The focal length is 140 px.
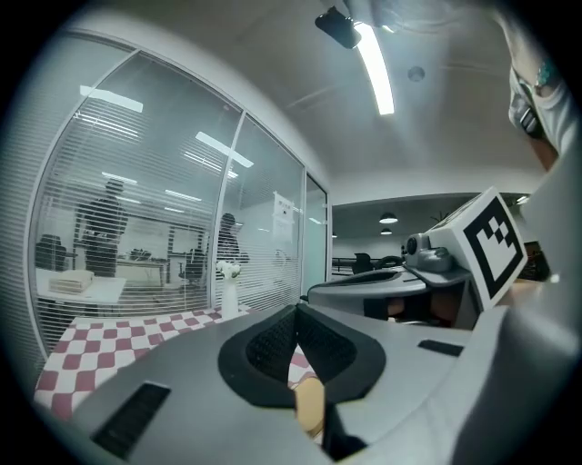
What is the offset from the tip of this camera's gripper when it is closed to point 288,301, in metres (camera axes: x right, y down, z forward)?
(-0.055, 0.704, 1.325)

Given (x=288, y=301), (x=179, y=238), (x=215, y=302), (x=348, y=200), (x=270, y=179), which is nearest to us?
(x=179, y=238)

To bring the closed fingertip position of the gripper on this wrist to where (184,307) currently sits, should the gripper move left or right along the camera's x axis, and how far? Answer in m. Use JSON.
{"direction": "left", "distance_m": 0.642}

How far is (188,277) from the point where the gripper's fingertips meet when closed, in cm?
85.6

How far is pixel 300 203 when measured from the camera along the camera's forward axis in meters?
1.717

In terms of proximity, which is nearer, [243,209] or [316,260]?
[243,209]

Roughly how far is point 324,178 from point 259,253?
193.7 cm

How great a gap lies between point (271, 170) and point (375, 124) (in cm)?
191.9

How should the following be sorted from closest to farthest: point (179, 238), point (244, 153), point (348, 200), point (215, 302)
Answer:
point (179, 238)
point (215, 302)
point (244, 153)
point (348, 200)

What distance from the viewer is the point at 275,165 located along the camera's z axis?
132.9 cm

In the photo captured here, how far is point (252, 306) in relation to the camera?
40.33 inches

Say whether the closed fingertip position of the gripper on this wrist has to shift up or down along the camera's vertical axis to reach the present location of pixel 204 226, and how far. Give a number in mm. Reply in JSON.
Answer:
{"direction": "up", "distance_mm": 101}

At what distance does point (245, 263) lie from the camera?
1.006 m

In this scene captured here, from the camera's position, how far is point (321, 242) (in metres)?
2.271

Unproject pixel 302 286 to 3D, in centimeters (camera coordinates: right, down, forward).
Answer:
(11.6, 64.6, 162.3)

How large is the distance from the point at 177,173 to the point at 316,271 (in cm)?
200.3

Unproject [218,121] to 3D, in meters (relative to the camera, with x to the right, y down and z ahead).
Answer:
(-0.565, -0.863, 0.792)

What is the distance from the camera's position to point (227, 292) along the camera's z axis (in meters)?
0.646

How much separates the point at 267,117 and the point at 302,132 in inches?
31.41

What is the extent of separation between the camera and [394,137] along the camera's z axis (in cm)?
172.2

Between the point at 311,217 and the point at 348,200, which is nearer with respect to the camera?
the point at 311,217

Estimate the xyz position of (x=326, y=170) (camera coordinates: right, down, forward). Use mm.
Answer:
(675, -1275, 2539)

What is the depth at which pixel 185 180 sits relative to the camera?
0.660m

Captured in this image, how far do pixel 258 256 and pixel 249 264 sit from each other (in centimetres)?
11.2

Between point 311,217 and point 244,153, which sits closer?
point 244,153

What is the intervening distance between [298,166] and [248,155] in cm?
84.4

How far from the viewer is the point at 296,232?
1.609 meters
